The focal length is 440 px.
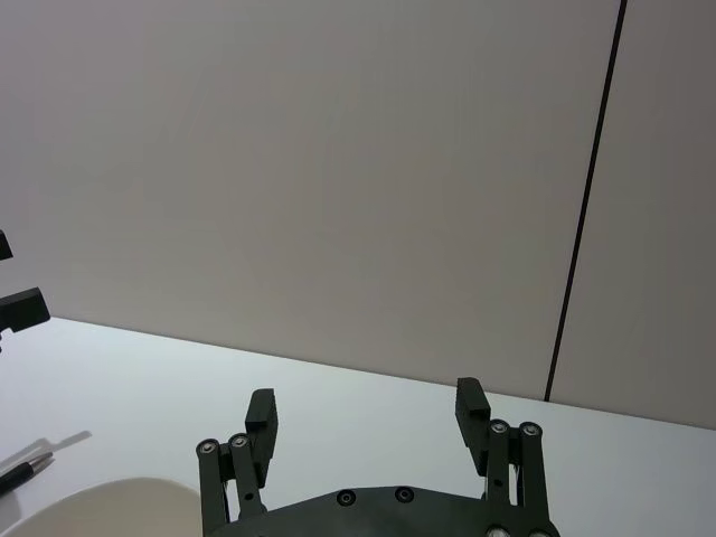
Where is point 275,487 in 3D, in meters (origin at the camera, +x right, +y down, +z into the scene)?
(-0.061, 0.168, 0.336)

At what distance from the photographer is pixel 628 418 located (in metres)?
0.40

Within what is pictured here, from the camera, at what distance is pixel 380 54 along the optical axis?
1.169 feet

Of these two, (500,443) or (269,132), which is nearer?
(500,443)

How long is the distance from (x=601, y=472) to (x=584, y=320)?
0.403ft

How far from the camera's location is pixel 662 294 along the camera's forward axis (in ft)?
1.18

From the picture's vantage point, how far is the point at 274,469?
0.35 meters

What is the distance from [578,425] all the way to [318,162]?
33.3cm

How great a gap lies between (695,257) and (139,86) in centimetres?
51.6

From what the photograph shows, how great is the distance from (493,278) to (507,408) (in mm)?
124

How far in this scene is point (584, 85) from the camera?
32.5 centimetres

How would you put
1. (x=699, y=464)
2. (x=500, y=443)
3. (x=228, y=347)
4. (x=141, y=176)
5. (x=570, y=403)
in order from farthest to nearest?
(x=228, y=347) > (x=141, y=176) > (x=570, y=403) > (x=699, y=464) > (x=500, y=443)

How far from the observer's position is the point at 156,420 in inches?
15.84

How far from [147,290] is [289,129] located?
10.41 inches

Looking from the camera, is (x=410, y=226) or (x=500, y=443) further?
(x=410, y=226)

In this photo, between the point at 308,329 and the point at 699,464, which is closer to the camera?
the point at 699,464

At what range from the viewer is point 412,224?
0.40 meters

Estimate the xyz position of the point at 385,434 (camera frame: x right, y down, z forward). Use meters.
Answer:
(0.027, 0.144, 0.382)

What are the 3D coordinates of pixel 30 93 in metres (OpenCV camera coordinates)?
(-0.346, -0.188, 0.466)

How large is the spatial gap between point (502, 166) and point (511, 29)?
0.329 feet

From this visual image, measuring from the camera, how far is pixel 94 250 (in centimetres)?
51.6

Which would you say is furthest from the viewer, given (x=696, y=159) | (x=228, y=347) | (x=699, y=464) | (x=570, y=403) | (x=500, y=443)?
(x=228, y=347)

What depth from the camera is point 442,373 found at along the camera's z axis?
44.4 centimetres
